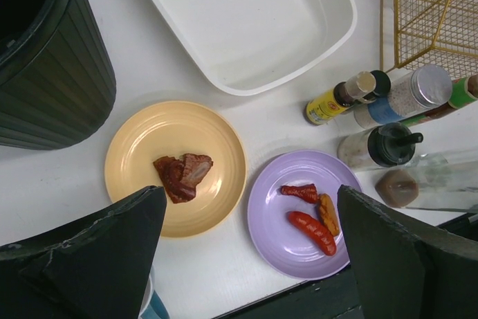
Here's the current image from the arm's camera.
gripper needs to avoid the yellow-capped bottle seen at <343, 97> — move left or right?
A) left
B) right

A)

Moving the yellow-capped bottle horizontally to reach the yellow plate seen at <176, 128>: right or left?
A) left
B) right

A)

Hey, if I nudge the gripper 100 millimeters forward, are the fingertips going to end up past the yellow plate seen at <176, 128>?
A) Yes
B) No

B)

